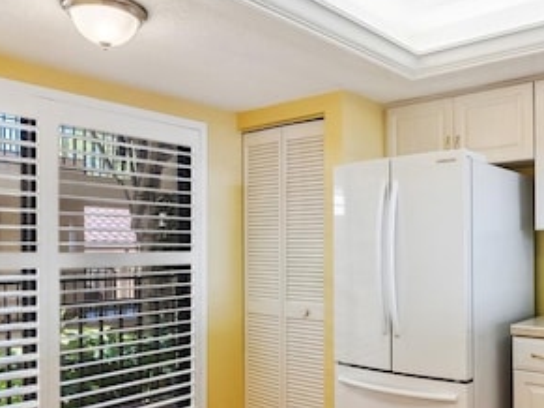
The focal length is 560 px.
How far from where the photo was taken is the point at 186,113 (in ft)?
12.3

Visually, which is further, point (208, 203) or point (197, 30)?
point (208, 203)

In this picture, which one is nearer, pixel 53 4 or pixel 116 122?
pixel 53 4

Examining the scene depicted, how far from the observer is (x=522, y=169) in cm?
313

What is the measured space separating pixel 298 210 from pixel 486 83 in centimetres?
135

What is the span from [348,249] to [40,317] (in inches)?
62.3

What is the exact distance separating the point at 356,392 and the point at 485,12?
204cm

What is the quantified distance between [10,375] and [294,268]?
1.61 metres

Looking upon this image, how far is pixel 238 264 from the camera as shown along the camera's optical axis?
391 centimetres

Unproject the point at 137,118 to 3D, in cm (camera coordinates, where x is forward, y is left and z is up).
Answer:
(350, 73, 47)

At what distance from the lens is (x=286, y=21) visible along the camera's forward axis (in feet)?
7.76

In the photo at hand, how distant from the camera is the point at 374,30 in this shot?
2653 mm

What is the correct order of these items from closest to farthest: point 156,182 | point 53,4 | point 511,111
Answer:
point 53,4
point 511,111
point 156,182

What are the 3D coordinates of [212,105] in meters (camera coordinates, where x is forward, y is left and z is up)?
(3.84, 0.35, 0.61)

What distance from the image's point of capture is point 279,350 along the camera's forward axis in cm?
364

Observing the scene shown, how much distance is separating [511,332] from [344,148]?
4.57 ft

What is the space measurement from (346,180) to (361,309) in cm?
68

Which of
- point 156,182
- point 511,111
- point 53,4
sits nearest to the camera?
point 53,4

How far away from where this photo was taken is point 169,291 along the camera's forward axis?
140 inches

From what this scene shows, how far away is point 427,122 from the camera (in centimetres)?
334

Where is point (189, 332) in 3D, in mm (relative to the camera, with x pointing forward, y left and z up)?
(3599, 492, -810)

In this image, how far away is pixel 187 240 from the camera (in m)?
3.67

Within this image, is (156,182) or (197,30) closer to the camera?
(197,30)
